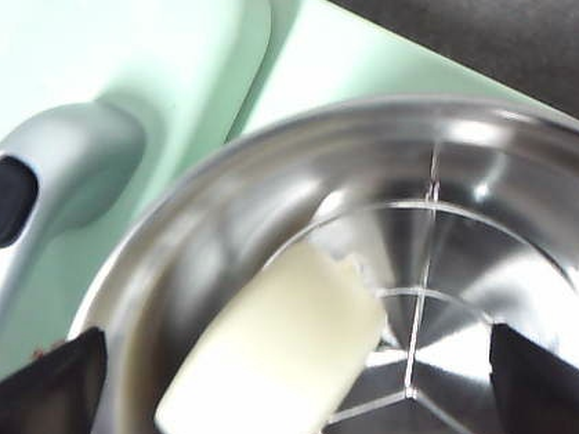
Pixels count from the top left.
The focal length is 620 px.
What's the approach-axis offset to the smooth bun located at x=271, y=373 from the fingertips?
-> 0.5 in.
